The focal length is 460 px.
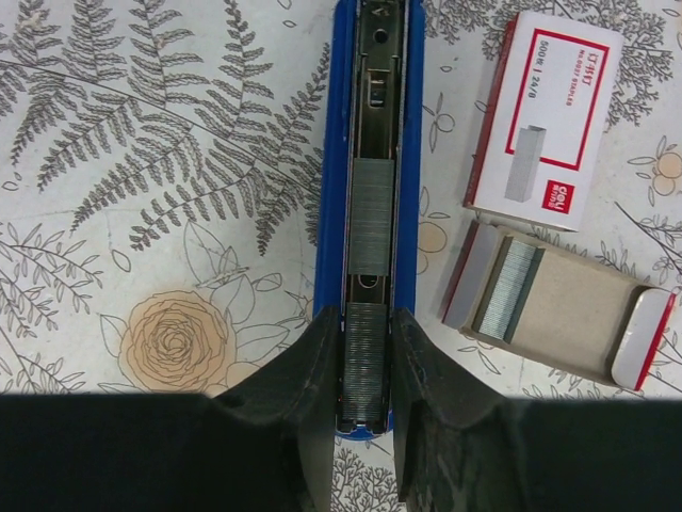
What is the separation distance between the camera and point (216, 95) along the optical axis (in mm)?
166

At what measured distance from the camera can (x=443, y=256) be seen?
16.6 cm

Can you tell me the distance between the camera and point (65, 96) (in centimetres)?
16.7

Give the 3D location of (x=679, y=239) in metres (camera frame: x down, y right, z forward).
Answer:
(-0.006, 0.127, 0.164)

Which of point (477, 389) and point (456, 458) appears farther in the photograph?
point (477, 389)

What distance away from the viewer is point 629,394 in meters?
0.164

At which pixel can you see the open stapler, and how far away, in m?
(329, 213), 0.143 m

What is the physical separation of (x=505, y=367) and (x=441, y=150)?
3.26 inches

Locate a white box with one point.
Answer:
[546, 117]

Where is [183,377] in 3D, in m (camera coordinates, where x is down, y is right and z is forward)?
(0.043, -0.056, 0.168)

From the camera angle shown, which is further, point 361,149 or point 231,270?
point 231,270

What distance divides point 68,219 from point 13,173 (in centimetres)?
2.5

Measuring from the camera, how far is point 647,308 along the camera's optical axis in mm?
158

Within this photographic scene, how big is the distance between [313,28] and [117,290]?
0.382 ft

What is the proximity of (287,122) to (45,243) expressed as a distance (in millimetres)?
96

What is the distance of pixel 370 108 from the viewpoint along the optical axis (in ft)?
0.449

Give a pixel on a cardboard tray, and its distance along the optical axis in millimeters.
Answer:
[582, 304], 163 millimeters

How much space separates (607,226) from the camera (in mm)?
164

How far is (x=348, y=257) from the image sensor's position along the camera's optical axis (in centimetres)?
13.9

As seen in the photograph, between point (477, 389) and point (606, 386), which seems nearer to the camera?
point (477, 389)
